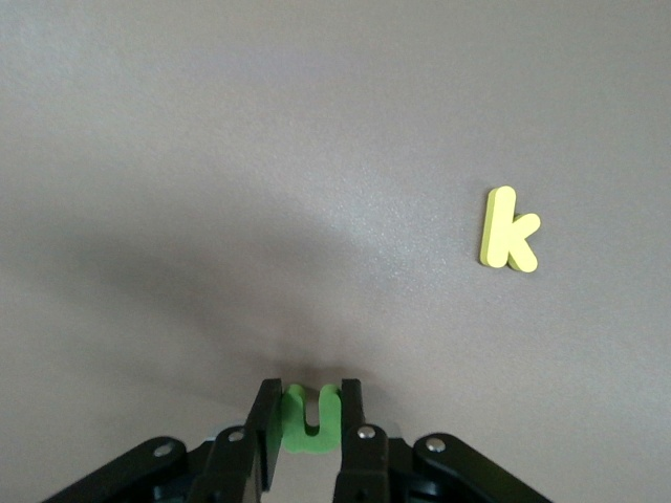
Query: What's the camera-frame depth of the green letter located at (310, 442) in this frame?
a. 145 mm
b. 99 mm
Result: a
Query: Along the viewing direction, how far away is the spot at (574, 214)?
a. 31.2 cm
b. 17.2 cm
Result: b
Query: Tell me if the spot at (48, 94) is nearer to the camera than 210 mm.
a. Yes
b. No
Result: a
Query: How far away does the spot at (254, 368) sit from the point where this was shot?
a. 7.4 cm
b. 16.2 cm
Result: b
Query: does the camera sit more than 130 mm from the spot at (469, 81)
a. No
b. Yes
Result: b
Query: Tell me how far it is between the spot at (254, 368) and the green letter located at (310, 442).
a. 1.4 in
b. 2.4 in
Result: a
